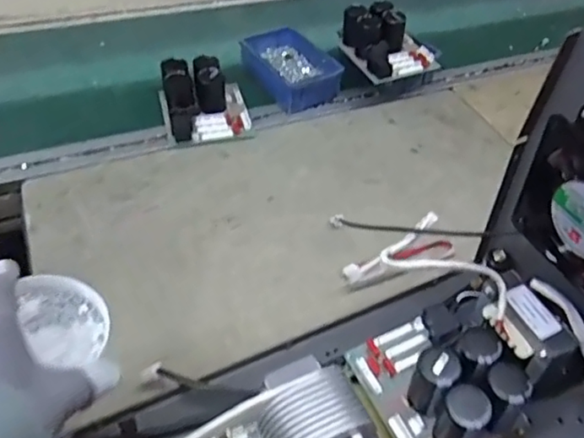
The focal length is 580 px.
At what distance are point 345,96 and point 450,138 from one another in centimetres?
16.5

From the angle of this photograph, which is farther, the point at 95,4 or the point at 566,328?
the point at 95,4

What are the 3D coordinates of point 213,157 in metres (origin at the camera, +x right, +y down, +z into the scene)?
(-0.097, -0.077, 0.734)

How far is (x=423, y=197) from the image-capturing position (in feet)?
2.363

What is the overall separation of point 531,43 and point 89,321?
88.4 centimetres

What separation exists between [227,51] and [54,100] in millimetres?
260

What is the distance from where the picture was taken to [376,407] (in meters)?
0.488

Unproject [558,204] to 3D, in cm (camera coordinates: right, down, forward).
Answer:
(20.6, -1.1, 43.3)

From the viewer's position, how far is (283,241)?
66.2cm

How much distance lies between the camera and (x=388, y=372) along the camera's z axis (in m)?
0.503

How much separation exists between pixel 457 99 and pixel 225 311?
49.8 centimetres

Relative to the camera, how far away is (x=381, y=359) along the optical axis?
1.675 ft

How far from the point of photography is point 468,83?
2.939ft

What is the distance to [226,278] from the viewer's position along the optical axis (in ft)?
2.019

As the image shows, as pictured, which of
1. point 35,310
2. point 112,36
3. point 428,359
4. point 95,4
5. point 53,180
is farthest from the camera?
point 95,4

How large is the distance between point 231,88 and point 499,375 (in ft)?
1.774

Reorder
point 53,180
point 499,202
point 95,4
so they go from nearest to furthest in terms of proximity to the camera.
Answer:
point 499,202
point 53,180
point 95,4

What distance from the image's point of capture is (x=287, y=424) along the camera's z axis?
0.425 meters

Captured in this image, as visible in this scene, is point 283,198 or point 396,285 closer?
point 396,285

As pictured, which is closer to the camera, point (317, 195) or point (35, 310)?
point (35, 310)

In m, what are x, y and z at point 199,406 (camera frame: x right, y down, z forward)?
(-0.073, 0.150, 0.493)

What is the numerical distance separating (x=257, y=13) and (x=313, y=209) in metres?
0.450

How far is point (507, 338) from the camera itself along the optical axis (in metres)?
0.494
